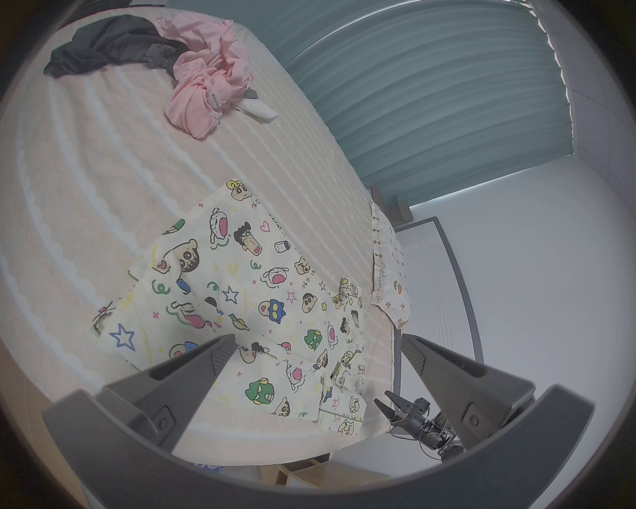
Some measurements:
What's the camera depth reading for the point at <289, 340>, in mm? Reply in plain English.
Around 299 mm.
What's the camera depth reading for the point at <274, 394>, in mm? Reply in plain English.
Around 222 mm.
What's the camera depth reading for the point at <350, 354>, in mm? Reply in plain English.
Around 430 mm.
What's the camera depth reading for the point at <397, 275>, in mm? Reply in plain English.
Around 827 mm.
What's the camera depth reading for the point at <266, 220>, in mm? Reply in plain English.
Around 322 mm.
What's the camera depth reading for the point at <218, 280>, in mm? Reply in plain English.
Around 222 mm.
